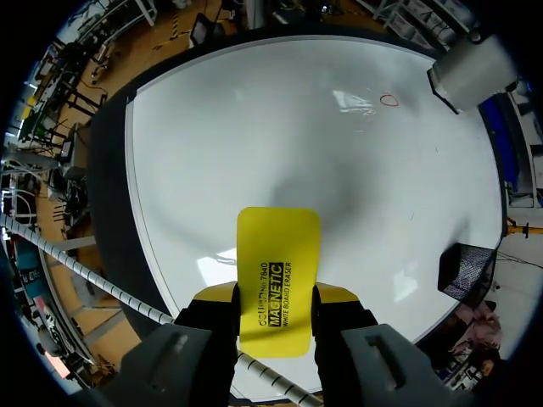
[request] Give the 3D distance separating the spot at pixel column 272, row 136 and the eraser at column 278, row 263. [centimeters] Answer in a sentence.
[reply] The 3D distance between the spot at pixel column 272, row 136 and the eraser at column 278, row 263 comes to 13.9 cm.
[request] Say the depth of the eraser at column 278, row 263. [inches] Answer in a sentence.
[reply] In this image, the depth of the eraser at column 278, row 263 is roughly 3.7 in.
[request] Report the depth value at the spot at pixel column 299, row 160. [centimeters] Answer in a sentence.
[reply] The spot at pixel column 299, row 160 appears at a camera distance of 18.3 cm.
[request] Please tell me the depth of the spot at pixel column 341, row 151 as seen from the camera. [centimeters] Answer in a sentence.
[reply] From the lens, the spot at pixel column 341, row 151 is about 18.5 cm away.
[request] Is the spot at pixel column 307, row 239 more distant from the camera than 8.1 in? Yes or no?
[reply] No
